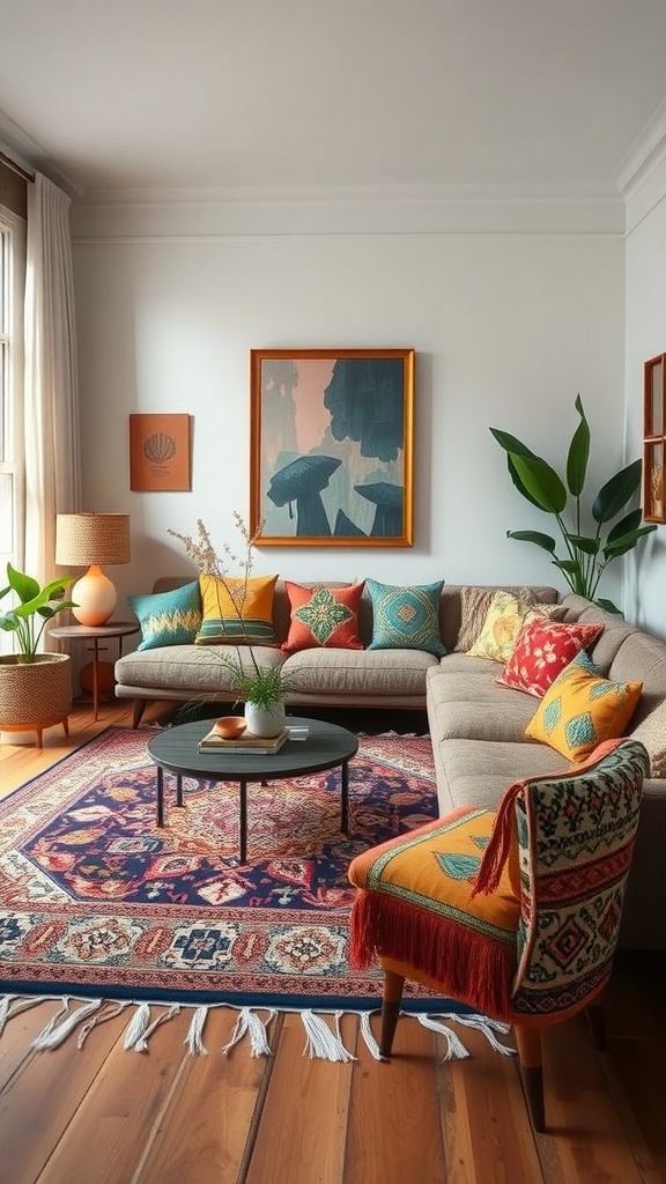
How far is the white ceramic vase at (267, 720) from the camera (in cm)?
338.7
